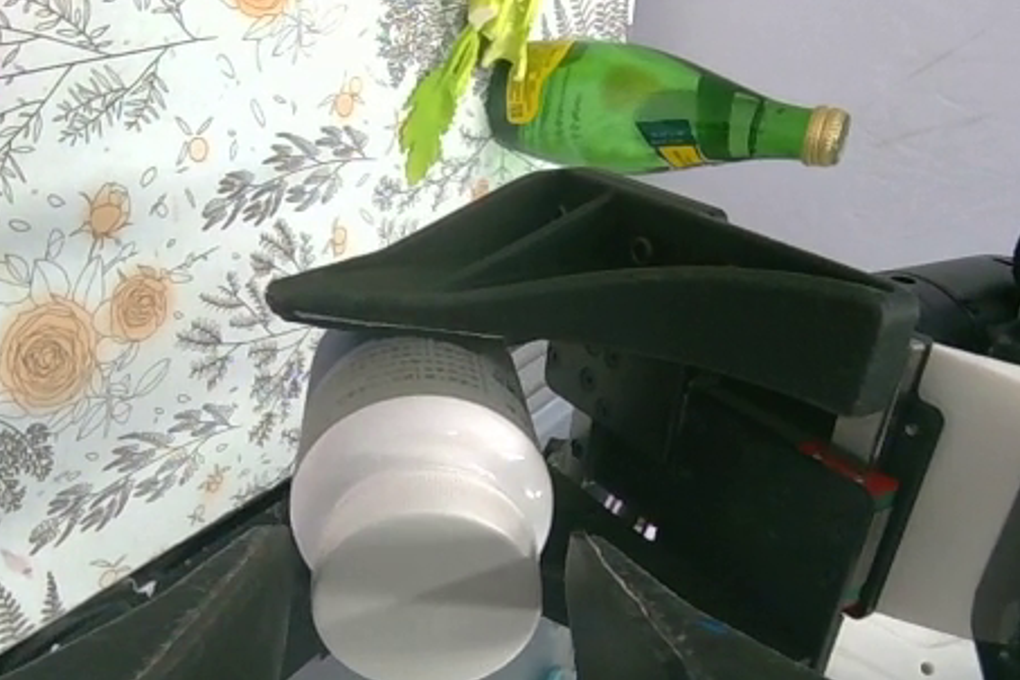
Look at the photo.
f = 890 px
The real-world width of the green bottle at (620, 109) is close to 0.06 meters.
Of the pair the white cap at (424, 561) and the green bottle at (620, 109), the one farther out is the green bottle.
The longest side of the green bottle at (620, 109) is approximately 0.19 meters.
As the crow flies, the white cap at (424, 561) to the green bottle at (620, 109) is 0.38 meters.
